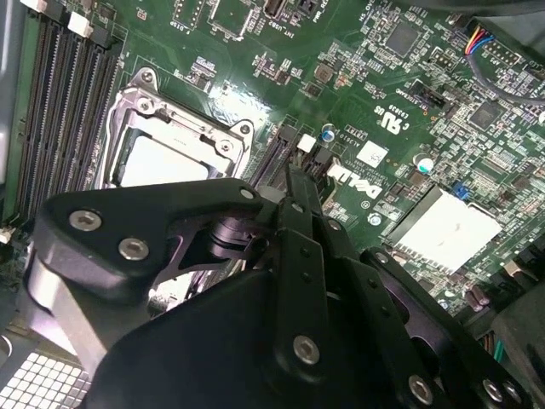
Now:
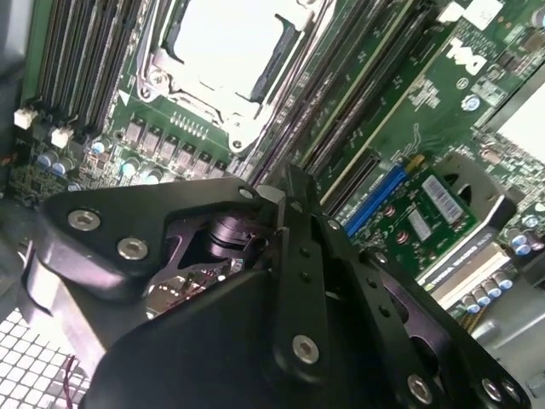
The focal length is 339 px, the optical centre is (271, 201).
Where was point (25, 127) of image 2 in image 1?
[5, 241]
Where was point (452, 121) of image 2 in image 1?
[362, 231]
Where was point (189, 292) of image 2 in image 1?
hidden
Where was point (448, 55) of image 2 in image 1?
[350, 185]
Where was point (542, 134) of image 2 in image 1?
[434, 245]
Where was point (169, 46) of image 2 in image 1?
[119, 179]
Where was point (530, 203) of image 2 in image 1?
[439, 290]
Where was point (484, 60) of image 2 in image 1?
[380, 189]
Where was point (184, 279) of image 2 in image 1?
hidden
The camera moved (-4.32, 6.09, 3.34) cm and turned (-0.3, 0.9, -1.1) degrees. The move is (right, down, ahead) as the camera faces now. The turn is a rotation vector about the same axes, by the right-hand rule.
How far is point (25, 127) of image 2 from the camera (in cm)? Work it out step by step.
Same point in image 1: (5, 241)
Lens distortion: small
Without the rotation = (5, 241) rotated by (0.3, -0.9, 1.1) degrees = (-4, 234)
Disparity in y = 234 - 127 = 107 px
Pixels from centre = 234 - 201 = 33 px
Depth = (focal length * move down - pixels from centre * move ahead) / disparity = (339 * 6.09 - 33 * 3.34) / 107 = (2064.51 - 110.22) / 107 = 1954.29 / 107 = 18.3 cm
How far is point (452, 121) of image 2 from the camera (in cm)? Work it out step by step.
Same point in image 1: (362, 231)
Lens distortion: small
Without the rotation = (362, 231) rotated by (0.3, -0.9, 1.1) degrees = (356, 231)
Disparity in y = 231 - 121 = 110 px
Pixels from centre = 231 - 201 = 30 px
Depth = (focal length * move down - pixels from centre * move ahead) / disparity = (339 * 6.09 - 30 * 3.34) / 110 = (2064.51 - 100.2) / 110 = 1964.31 / 110 = 17.9 cm
